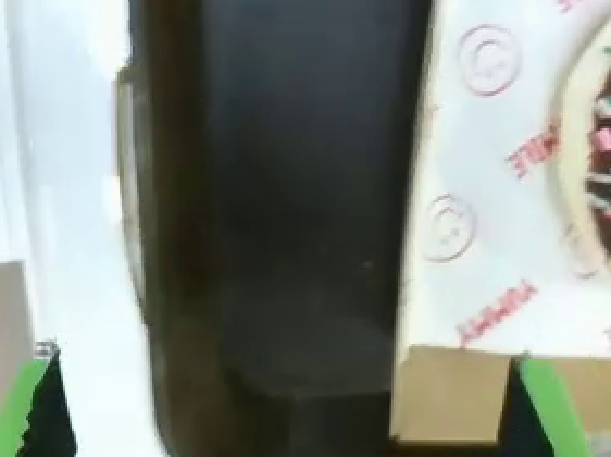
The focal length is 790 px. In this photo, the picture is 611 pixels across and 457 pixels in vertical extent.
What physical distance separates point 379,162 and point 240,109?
1.54 inches

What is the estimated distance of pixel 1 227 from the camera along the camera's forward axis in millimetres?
367

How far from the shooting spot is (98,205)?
15.37 inches

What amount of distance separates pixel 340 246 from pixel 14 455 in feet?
0.390

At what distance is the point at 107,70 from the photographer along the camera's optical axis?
0.370 meters

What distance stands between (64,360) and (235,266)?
0.239m

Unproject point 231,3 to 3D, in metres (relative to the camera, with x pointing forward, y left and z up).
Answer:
(0.190, 0.018, 0.056)

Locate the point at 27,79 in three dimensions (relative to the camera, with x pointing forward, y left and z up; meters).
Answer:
(0.362, 0.135, 0.071)

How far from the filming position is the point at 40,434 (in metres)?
0.121

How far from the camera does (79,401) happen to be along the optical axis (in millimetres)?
418

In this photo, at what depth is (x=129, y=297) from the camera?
0.408 meters

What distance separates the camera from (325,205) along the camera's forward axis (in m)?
0.207

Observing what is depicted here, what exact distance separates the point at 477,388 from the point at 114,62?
0.246m

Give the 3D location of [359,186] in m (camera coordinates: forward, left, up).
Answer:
(0.207, -0.014, 0.011)

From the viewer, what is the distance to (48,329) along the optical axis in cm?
40.2

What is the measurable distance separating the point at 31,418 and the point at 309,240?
10.5 cm

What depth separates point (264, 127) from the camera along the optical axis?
0.654 feet
